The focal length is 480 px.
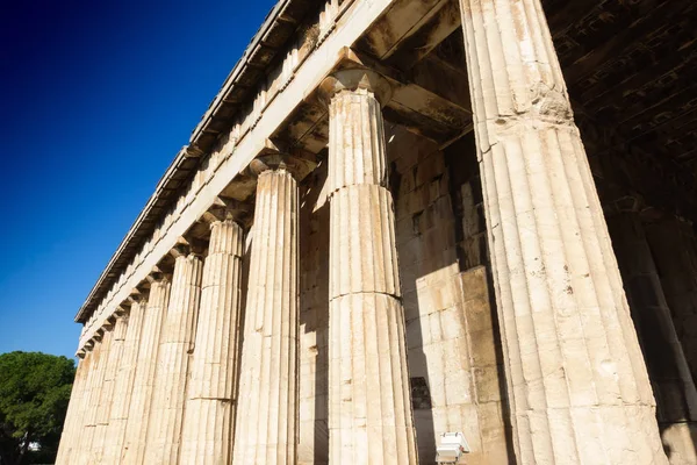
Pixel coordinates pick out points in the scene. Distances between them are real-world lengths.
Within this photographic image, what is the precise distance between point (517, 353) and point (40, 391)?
201 feet

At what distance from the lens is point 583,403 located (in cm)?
423

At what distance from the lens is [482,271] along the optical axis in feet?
35.7

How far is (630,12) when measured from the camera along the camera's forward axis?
9.77 metres

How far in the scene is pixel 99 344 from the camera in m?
31.1

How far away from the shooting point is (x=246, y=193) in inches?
570

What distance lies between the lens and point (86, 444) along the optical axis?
25.4m

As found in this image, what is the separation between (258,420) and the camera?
966 centimetres

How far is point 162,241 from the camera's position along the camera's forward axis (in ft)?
65.0

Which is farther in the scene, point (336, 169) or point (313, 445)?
point (313, 445)

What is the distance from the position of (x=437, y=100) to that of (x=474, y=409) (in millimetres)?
7005

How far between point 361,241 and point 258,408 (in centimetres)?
417

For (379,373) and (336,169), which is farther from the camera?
(336,169)

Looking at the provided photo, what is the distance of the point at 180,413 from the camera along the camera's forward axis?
15.6 m

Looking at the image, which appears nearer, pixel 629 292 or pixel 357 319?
pixel 357 319

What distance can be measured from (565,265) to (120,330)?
25393 mm

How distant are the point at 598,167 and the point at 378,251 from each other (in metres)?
7.50

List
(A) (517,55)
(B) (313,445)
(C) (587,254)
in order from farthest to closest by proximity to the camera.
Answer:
1. (B) (313,445)
2. (A) (517,55)
3. (C) (587,254)

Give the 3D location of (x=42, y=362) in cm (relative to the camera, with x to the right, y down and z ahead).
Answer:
(-3510, 1485, 5550)

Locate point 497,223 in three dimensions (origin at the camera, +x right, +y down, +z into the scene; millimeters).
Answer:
(1701, -99, 5516)

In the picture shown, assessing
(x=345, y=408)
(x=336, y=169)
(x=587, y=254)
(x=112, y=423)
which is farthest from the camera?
(x=112, y=423)

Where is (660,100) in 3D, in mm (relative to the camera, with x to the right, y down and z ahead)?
(7905, -3341, 12266)

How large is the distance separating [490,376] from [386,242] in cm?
391
